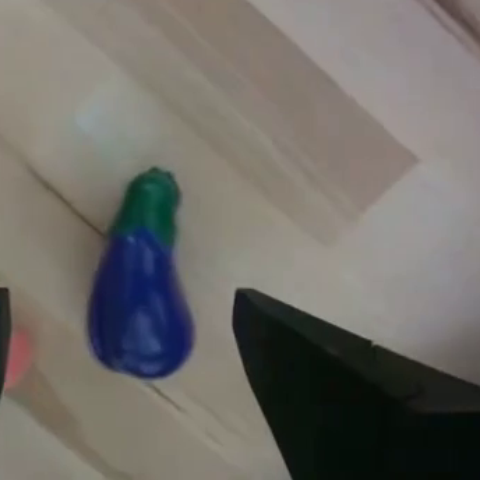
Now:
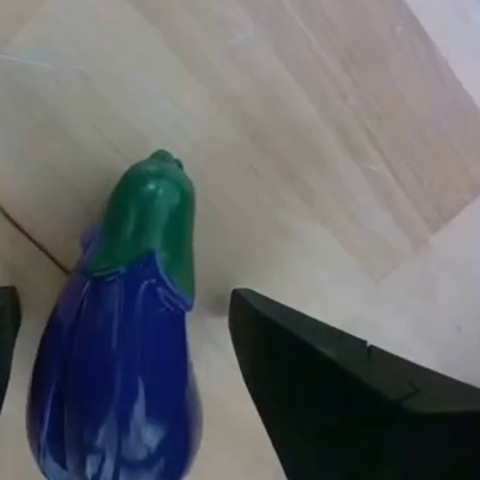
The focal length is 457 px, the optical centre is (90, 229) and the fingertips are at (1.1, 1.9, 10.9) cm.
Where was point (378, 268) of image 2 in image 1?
[322, 234]
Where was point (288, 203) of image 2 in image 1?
[248, 190]
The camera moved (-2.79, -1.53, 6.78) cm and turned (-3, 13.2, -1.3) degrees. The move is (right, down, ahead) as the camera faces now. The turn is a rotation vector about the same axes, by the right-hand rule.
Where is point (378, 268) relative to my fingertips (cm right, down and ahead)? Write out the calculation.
Match in image 1: (322, 234)
Lens distortion: small
Corrected for the turn = (322, 234) rotated by (3, -13.2, 1.3) degrees = (202, 214)
Disparity in x = 202 − 378 = -176 px
Pixels from centre = 202 − 90 = 112 px
Depth = (focal length × move right − pixels from centre × move ahead) ÷ disparity = (457 × (-2.79) − 112 × 6.78) ÷ (-176) = (-1275.03 − 759.36) ÷ (-176) = -2034.39 ÷ (-176) = 11.6 cm
Right of the camera = (x − centre x) × depth ÷ focal length = (378 − 90) × 11.6 ÷ 457 = 7.3 cm
Down from the camera = (y − centre y) × depth ÷ focal length = (268 − 229) × 11.6 ÷ 457 = 1.0 cm
From the fingertips = (right, down, depth) − fingertips = (7.3, 1.0, 11.6) − (1.1, 1.9, 10.9) = (6.2, -0.9, 0.7) cm
Between the fingers? no
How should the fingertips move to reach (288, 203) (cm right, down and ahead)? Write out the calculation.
Match in image 1: (248, 190)
Lens distortion: small
Corrected for the turn = (248, 190) rotated by (3, -13.2, 1.3) degrees = (139, 171)
Disparity in x = 139 − 288 = -149 px
Pixels from centre = 139 − 90 = 49 px
Depth = (focal length × move right − pixels from centre × move ahead) ÷ disparity = (457 × (-2.79) − 49 × 6.78) ÷ (-149) = (-1275.03 − 332.22) ÷ (-149) = -1607.25 ÷ (-149) = 10.8 cm
Right of the camera = (x − centre x) × depth ÷ focal length = (288 − 90) × 10.8 ÷ 457 = 4.7 cm
Down from the camera = (y − centre y) × depth ÷ focal length = (203 − 229) × 10.8 ÷ 457 = -0.6 cm
From the fingertips = (right, down, depth) − fingertips = (4.7, -0.6, 10.8) − (1.1, 1.9, 10.9) = (3.6, -2.5, -0.1) cm
Between the fingers? no
